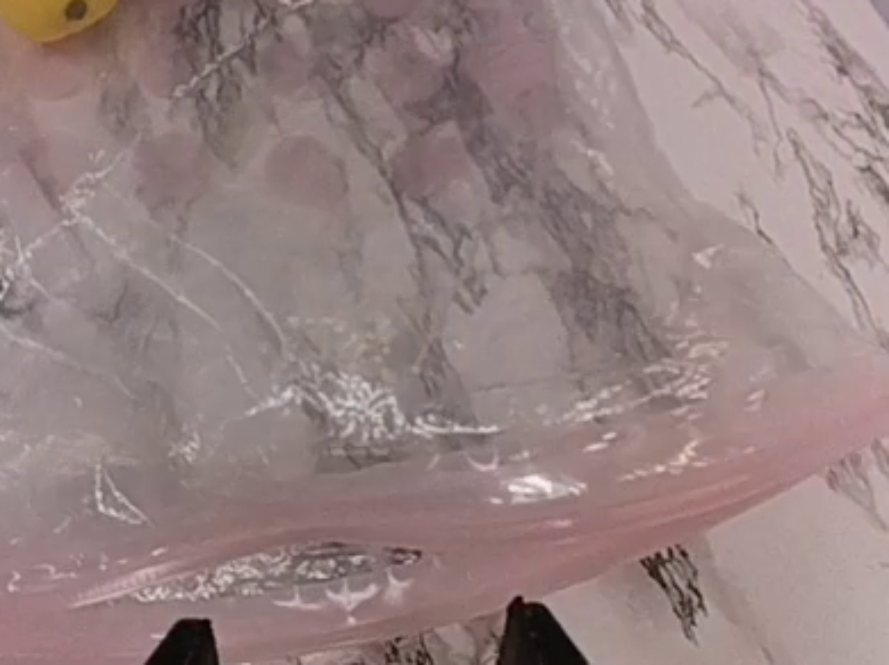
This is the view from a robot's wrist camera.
**Question:** How far are the gripper fingertips from the bag near [292, 306]? Measure in inches.
**Answer:** 5.3

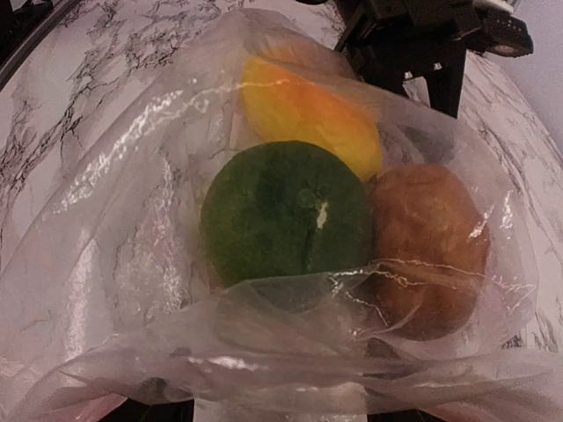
**Question:** How far are the gripper fingertips from the bag near [116, 307]? Measure in inches.
**Answer:** 3.2

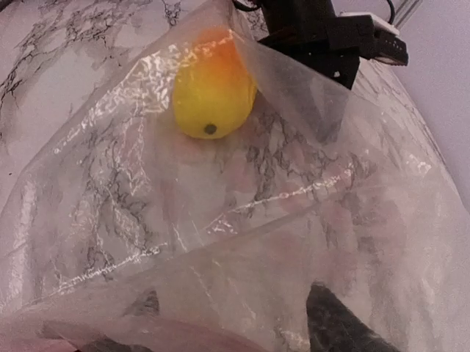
**Question:** How far are the gripper fingertips from the bag near [152, 238]? Measure in inches.
**Answer:** 2.3

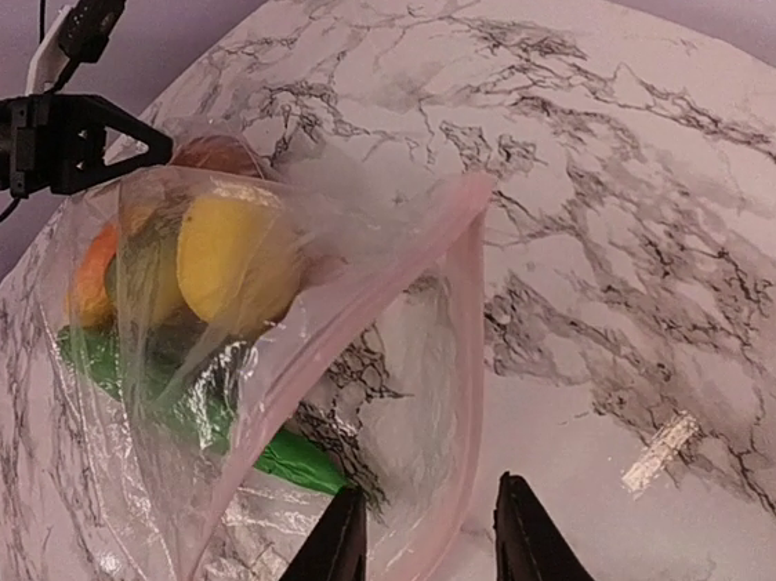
**Question:** How far are the gripper fingertips from the lemon near [239, 257]? Measure in inches.
**Answer:** 6.9

